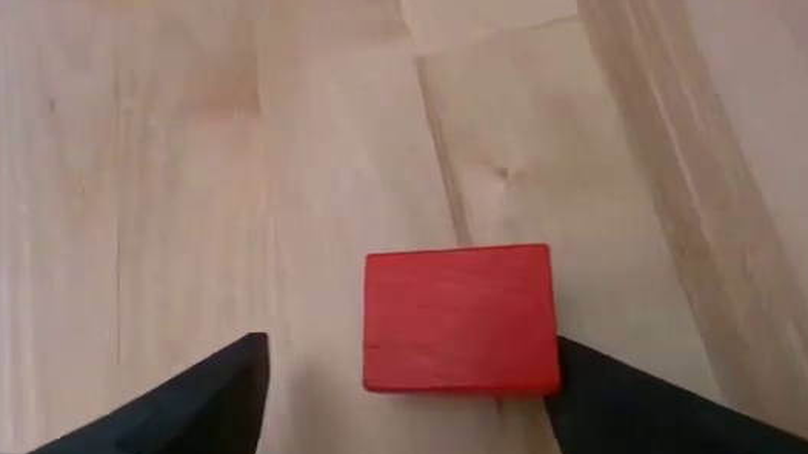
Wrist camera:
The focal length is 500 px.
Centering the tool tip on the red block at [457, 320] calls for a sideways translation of 0.8cm right.
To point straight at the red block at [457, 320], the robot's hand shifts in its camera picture up.
